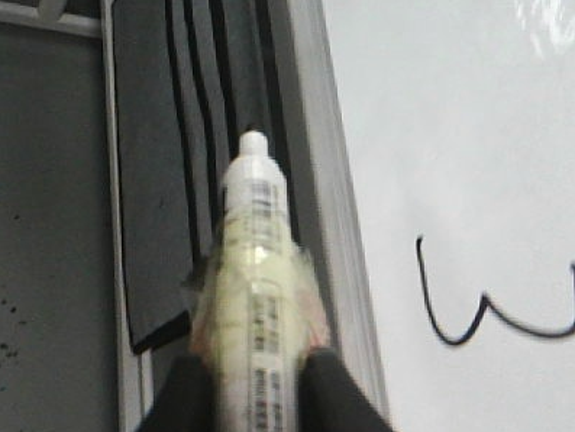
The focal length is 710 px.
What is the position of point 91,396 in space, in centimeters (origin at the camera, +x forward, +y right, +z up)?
(105.7, -29.4, -27.1)

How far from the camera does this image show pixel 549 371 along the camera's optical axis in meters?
0.293

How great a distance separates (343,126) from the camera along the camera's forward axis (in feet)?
1.191

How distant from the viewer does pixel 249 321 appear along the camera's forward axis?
0.114 m

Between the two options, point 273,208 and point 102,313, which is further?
point 102,313

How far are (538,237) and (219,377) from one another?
0.232 m

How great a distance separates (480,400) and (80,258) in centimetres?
90.9

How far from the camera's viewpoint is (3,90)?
114.7 cm

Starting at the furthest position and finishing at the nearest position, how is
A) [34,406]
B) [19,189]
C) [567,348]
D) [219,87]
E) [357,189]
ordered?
[19,189] > [34,406] > [219,87] > [357,189] > [567,348]

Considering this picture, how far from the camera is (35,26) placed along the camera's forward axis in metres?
1.211

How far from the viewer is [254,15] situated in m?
0.495

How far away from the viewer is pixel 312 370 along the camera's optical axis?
10.6 cm

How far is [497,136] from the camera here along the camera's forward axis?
326mm

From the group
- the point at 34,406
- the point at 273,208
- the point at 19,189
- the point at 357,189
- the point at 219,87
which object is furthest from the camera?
the point at 19,189

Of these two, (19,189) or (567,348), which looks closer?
(567,348)

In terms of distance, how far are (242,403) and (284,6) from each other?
1.082ft

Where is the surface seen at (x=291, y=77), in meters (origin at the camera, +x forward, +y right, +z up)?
(0.388, 0.002, 0.076)

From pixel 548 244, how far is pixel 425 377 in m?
0.077

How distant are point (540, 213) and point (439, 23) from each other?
0.107 metres

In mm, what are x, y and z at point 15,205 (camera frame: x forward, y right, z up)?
(1096, -426, 17)

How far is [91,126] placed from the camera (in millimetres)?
1196

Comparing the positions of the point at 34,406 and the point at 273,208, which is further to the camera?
the point at 34,406

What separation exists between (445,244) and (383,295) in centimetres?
3.7
